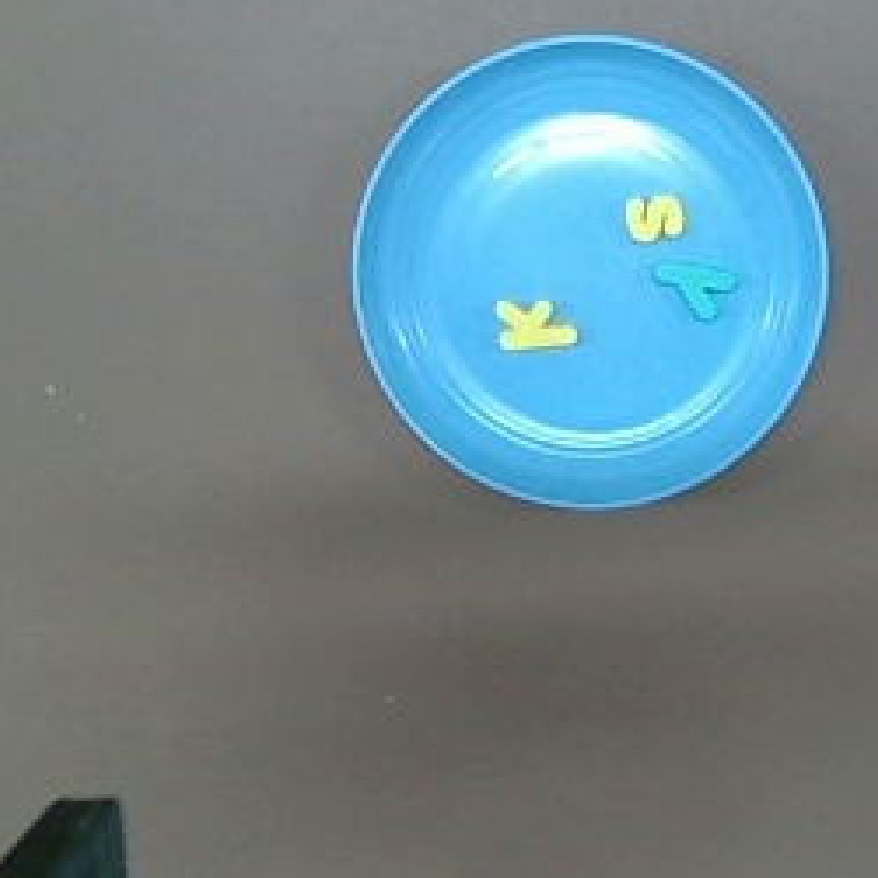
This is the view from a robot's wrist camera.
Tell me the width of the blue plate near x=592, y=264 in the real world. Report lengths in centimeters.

Probably around 19.7 centimeters.

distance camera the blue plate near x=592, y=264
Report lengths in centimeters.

The depth is 58.2 centimeters.

